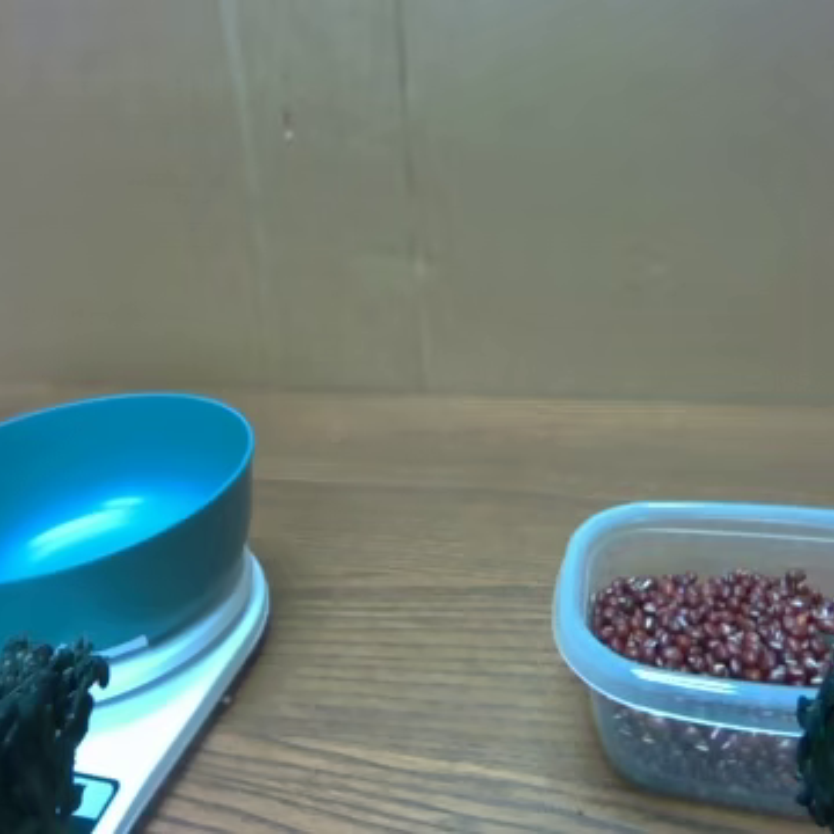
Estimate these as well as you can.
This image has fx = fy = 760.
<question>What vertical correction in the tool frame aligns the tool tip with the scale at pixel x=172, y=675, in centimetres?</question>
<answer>16.8 centimetres down</answer>
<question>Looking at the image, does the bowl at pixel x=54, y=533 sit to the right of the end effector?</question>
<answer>no</answer>
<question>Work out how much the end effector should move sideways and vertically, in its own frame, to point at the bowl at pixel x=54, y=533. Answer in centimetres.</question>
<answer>21.5 centimetres left / 15.2 centimetres down</answer>
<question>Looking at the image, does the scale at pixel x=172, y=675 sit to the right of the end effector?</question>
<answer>no</answer>
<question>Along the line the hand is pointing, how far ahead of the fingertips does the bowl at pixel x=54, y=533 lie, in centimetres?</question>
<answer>26.1 centimetres</answer>
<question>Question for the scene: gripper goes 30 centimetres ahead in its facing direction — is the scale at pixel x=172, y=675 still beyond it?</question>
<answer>no</answer>
